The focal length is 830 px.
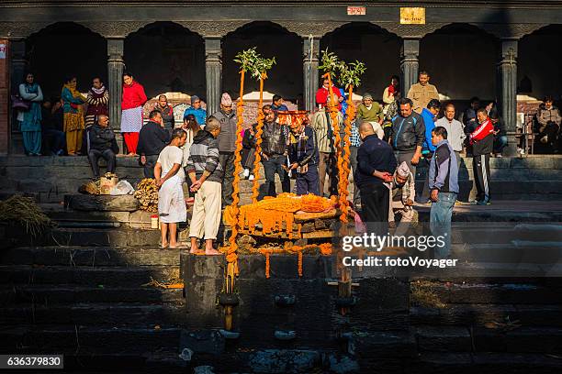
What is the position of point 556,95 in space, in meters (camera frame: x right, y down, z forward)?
(7.82, -2.60, 23.62)

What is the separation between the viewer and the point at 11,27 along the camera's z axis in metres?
20.3

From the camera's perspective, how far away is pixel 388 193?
39.8ft

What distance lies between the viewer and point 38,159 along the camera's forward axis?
18188 mm

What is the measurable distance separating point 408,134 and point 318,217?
12.9 ft

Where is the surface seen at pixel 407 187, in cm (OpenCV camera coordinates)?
(192, 1, 1262)

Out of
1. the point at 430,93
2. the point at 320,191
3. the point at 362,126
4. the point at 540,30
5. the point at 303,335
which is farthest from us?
the point at 540,30

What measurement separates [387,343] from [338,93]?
29.9 ft

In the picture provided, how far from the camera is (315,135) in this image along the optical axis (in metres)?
15.5

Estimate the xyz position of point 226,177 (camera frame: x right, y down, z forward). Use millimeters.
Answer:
(-949, -167, 14422)

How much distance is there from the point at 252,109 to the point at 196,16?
334cm

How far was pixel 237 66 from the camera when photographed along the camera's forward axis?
76.8 ft

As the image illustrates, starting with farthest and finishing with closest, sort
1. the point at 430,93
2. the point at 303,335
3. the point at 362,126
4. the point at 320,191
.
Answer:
the point at 430,93 → the point at 320,191 → the point at 362,126 → the point at 303,335

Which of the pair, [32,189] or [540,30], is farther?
[540,30]

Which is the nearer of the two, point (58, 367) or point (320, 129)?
point (58, 367)

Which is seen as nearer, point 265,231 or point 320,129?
point 265,231

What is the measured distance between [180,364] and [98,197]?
194 inches

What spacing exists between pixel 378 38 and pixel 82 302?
48.0 ft

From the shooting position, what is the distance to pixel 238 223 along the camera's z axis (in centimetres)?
1137

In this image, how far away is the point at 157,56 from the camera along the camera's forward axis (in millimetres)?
23422

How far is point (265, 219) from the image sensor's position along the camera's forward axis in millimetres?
11266

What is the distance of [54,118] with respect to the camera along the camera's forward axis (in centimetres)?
1962

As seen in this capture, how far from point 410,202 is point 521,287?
2.34 m
